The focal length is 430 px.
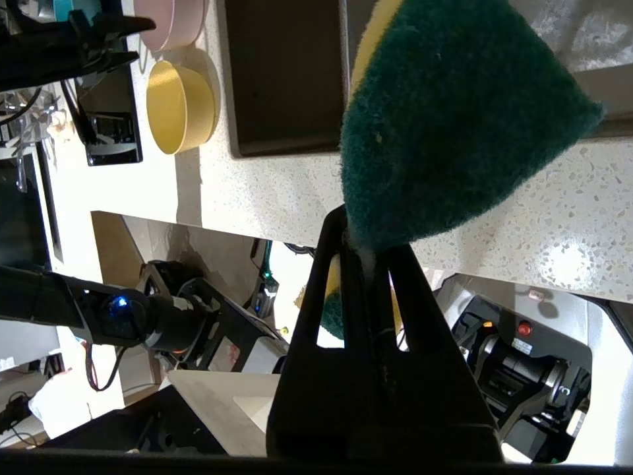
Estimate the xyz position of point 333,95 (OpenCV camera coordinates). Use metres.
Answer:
(0.026, -0.224, 0.673)

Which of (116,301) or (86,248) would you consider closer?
(116,301)

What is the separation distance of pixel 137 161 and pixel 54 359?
1.568 m

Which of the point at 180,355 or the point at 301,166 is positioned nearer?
the point at 301,166

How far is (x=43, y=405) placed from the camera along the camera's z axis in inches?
61.58

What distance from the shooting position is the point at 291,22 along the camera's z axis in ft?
1.977

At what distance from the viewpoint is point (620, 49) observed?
0.411 m

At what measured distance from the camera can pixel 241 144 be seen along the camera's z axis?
1.928ft

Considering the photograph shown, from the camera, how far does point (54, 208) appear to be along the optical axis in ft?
4.306

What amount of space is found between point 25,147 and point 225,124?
882 mm

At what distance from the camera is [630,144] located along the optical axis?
0.244 m

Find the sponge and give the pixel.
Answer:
(457,111)

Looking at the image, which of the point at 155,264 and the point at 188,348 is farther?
the point at 155,264

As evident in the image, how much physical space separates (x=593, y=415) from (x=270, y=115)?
0.871 m

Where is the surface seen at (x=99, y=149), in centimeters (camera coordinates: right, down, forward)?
(-47.1, -19.1, 92.1)

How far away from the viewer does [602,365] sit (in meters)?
0.825

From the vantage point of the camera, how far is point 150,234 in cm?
299.5

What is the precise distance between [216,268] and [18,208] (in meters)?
1.218
